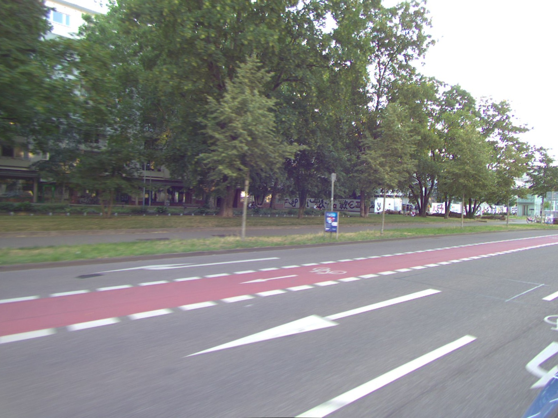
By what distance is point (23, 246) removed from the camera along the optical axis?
34.6 ft

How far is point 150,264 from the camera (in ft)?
28.9

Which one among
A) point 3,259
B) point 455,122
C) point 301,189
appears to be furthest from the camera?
point 455,122

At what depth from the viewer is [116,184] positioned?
16.4 metres

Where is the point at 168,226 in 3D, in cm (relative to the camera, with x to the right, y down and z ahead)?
(-514, 80, 1632)

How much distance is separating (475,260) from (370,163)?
8420 millimetres

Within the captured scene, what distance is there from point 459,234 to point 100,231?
18.9 m

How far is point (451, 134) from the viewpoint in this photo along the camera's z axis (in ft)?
116

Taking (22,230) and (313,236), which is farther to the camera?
(313,236)

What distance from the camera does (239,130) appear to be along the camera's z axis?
1222 centimetres

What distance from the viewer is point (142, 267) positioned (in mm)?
8462

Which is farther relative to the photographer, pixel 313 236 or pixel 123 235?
pixel 313 236

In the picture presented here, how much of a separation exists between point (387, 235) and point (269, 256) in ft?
28.6

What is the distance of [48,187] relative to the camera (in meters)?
54.8

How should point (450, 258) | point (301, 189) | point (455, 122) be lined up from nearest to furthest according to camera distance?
point (450, 258) < point (301, 189) < point (455, 122)

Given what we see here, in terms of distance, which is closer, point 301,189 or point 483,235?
point 483,235

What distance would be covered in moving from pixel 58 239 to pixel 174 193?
47.6m

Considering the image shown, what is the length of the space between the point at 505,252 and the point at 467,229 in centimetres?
1101

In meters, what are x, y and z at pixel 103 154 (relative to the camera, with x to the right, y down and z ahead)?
(-8.24, -2.48, 16.36)

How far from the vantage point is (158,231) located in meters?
15.6

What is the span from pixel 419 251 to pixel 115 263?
9.88 m

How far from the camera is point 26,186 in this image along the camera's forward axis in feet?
164

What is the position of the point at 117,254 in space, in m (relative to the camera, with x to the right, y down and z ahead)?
(-4.49, 1.21, 9.72)
